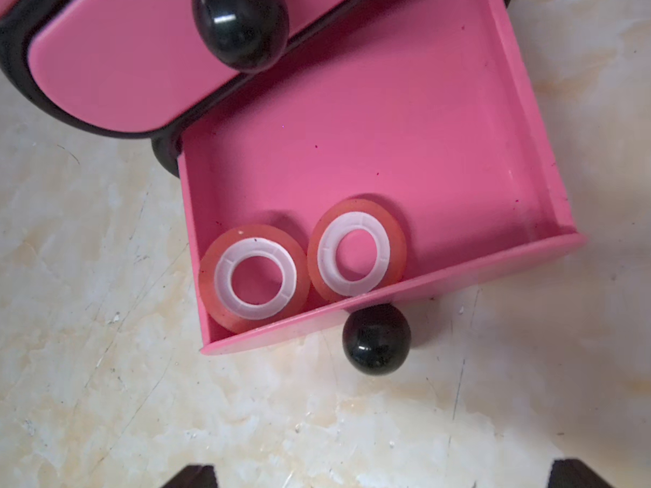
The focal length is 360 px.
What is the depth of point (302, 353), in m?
0.207
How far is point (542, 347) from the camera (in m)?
0.162
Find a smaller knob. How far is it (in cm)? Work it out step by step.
Position in the image: (240, 8)
Endpoints: (194, 19), (288, 19)
Apparent span = 288 - 194 = 94 px
Real span ≈ 3.1 cm
Distance = focal length × real span / apparent span = 360 × 3.1 / 94 = 11.9 cm
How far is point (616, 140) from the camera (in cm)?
16.4
